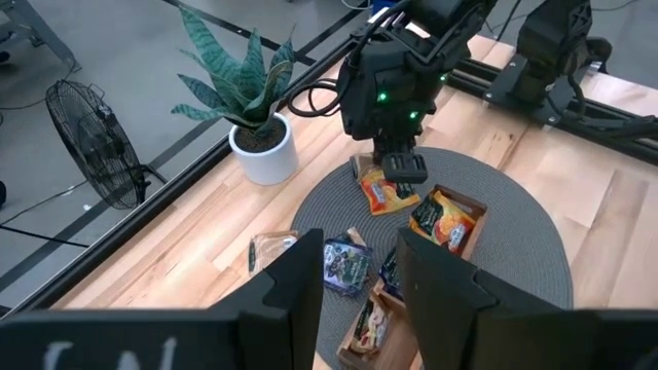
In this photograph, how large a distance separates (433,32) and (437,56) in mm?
28

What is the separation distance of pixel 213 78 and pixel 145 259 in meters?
0.277

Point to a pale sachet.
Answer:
(272, 250)

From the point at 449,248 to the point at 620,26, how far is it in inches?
103.64

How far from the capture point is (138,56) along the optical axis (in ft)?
7.604

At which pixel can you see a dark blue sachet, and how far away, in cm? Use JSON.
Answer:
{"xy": [346, 264], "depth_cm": 43.5}

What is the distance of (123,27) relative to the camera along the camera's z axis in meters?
2.558

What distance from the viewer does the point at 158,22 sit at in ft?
8.409

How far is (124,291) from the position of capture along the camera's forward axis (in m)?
0.454

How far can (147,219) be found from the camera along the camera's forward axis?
1.679 feet

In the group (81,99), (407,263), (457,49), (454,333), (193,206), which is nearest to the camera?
(454,333)

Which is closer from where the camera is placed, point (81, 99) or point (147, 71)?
point (81, 99)

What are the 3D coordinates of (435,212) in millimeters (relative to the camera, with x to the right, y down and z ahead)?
(130, 30, 418)

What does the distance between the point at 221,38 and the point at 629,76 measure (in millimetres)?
2542

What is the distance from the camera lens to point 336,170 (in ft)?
1.775

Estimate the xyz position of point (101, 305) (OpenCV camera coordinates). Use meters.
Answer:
(-0.311, 0.159, 0.445)

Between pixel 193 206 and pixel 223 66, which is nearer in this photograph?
pixel 223 66

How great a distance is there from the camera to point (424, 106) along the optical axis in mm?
399

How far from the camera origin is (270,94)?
40.1 centimetres
